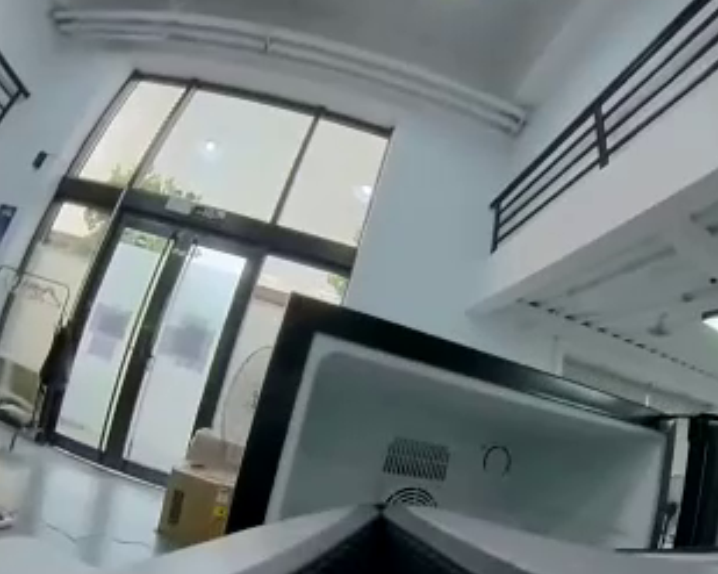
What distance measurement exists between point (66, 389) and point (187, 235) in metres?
1.837

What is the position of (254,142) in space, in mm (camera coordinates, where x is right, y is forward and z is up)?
(-1114, 3651, 1557)

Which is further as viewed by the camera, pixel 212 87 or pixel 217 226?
pixel 212 87

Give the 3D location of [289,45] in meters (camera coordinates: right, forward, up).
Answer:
(-0.754, 3.466, 2.609)

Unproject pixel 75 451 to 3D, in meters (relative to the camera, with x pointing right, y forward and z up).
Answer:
(-2.628, 2.511, -1.410)

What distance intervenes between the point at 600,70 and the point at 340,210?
2.627 metres

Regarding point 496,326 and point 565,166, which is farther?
point 496,326

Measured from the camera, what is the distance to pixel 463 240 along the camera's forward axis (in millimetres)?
3312

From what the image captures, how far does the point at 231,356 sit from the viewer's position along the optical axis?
2.998 meters

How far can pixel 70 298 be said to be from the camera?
2841 mm

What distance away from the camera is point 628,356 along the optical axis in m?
3.164

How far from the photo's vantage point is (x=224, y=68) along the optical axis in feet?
12.021

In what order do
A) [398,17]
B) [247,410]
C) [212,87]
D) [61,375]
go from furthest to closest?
1. [212,87]
2. [398,17]
3. [61,375]
4. [247,410]

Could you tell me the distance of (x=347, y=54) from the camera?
11.262 ft

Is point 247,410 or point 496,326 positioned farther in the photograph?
point 496,326

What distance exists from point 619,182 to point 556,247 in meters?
0.580

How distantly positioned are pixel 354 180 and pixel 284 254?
1.082 m

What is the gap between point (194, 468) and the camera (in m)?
2.090

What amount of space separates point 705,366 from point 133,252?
6.221 metres

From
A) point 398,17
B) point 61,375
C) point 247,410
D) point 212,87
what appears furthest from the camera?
point 212,87

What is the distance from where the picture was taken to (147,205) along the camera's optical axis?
10.694 feet

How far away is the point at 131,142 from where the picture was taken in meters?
3.447

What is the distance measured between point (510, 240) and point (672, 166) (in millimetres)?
1564
